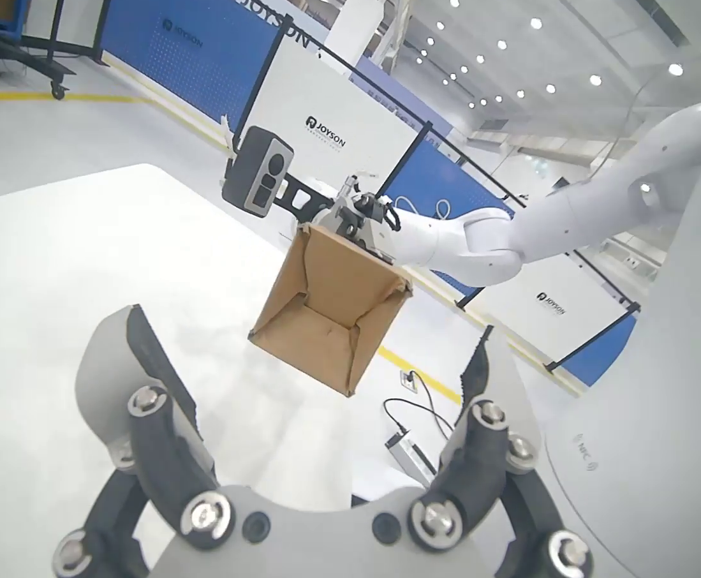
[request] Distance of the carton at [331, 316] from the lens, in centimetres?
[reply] About 20.8 cm from the camera.
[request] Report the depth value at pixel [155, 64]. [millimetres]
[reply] 2648 mm or so.
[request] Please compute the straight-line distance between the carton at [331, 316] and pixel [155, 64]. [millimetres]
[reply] Close to 3639 mm.
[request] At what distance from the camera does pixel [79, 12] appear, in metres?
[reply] Somewhere near 2.229 m.
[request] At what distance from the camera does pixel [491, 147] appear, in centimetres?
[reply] The depth is 647.8 cm.
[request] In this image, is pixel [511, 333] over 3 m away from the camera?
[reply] yes
